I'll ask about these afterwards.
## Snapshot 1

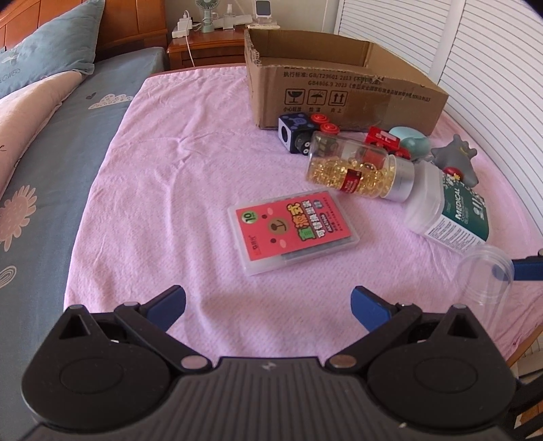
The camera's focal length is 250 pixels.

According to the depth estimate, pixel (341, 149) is 189 mm from the camera.
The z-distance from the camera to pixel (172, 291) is 124 mm.
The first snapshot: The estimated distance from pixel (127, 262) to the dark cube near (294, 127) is 185 mm.
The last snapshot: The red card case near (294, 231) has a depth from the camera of 179 mm.
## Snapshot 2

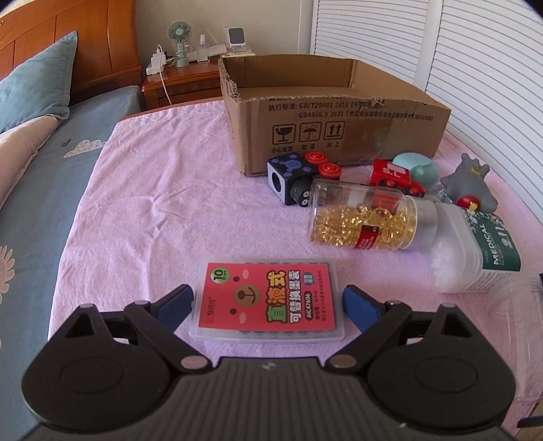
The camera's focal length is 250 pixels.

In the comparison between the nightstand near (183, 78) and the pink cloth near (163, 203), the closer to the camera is the pink cloth.
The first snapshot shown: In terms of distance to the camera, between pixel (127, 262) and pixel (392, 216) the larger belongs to pixel (392, 216).
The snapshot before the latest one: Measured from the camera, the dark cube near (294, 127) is 224 mm away.
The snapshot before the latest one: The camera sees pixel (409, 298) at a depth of 162 mm.
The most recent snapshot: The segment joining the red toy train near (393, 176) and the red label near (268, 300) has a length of 148 mm.
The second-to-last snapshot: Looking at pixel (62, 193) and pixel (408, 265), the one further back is pixel (62, 193).
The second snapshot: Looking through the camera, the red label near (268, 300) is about 143 mm away.
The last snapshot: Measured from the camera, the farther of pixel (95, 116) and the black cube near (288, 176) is pixel (95, 116).
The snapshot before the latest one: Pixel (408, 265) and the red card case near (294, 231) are 97 mm apart.
